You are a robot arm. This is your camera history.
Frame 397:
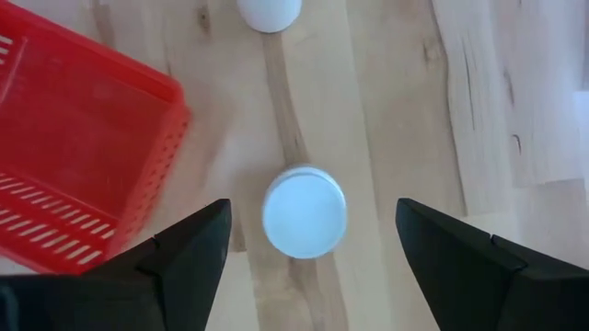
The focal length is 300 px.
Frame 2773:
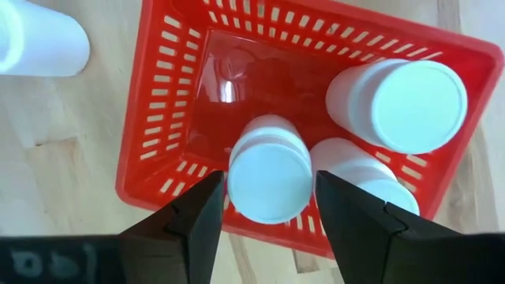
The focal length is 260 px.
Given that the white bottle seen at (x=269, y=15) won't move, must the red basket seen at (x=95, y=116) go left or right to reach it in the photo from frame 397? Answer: right
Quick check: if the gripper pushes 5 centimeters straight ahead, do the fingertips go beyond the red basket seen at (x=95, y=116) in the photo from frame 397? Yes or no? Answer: no
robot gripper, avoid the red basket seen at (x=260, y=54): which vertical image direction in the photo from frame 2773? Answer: down
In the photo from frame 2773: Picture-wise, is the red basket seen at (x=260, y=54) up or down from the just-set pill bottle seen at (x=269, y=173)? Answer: up
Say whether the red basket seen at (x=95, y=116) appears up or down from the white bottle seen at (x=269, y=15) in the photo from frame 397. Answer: down
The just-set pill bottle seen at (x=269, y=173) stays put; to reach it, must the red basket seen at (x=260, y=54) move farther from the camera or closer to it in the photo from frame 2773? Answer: closer
